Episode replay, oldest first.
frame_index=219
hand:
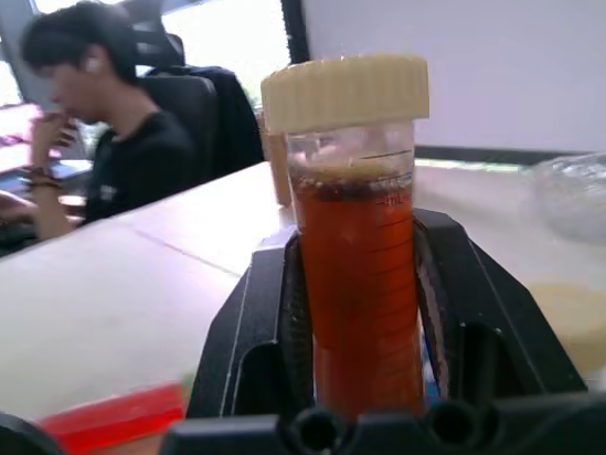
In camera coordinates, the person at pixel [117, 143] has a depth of 1019 mm.
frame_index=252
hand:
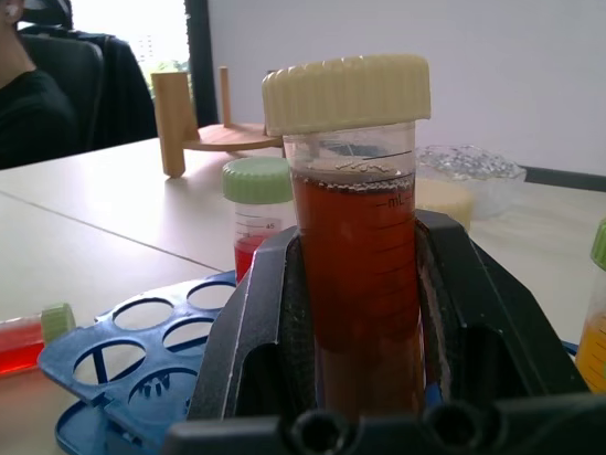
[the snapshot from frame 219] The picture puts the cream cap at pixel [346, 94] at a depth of 72 mm.
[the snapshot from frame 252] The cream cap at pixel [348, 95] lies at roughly 72 mm from the camera.
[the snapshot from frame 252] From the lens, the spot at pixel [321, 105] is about 73 mm away.
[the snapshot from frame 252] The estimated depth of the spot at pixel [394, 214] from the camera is 81 mm.
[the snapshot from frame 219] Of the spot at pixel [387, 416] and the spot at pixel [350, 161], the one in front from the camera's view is the spot at pixel [387, 416].
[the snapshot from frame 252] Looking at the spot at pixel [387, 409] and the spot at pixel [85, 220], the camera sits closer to the spot at pixel [387, 409].
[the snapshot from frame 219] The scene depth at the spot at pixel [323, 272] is 86 mm.
